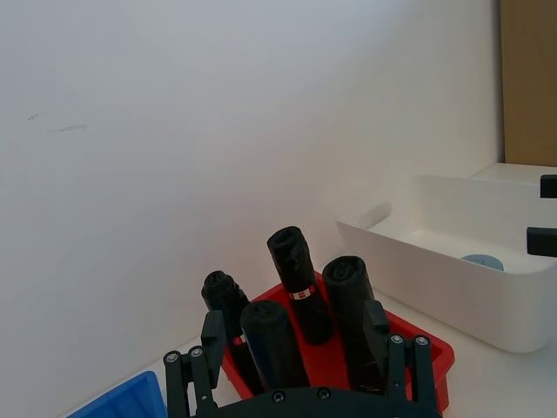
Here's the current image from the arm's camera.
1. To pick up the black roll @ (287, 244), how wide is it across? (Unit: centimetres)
3.7 centimetres.
